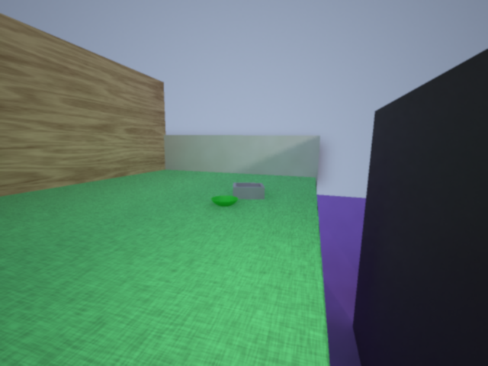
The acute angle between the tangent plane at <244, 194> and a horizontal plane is 90°.
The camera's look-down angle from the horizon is 9°.
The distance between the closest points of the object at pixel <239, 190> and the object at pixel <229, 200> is 3.8 centimetres.
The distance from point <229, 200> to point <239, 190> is 6.0 centimetres.
